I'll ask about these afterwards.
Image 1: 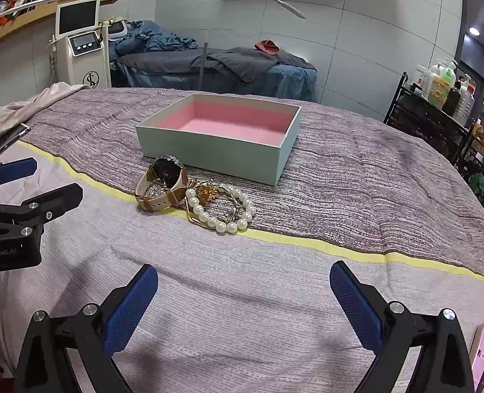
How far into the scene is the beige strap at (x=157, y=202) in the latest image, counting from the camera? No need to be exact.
Depth: 8 in.
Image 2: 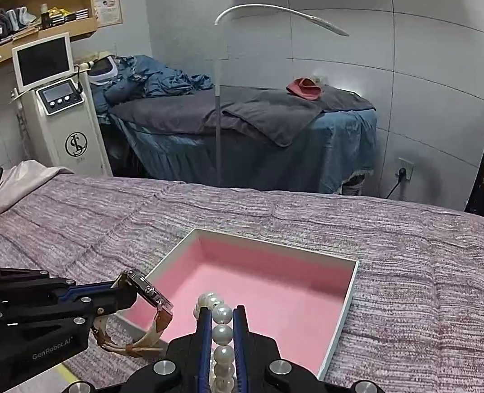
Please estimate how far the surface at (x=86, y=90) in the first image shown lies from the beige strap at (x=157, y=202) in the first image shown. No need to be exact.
Somewhere around 28 in.
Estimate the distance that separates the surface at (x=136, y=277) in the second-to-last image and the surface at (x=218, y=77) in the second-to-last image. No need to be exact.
They're about 37 in apart.
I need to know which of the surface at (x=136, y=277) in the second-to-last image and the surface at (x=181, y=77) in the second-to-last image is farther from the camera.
The surface at (x=181, y=77) in the second-to-last image sits farther back.
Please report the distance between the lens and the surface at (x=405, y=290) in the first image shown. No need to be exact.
Close to 5 in.
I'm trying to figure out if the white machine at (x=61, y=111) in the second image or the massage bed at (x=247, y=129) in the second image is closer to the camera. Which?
Closer: the massage bed
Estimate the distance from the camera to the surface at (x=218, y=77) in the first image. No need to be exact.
33 in from the camera.
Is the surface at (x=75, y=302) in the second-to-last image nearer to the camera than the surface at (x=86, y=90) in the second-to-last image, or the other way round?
The surface at (x=75, y=302) in the second-to-last image, I think.
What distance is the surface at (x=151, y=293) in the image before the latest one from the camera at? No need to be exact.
I'd say 4 in.
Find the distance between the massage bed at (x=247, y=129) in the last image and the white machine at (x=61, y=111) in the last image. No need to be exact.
About 39 in apart.
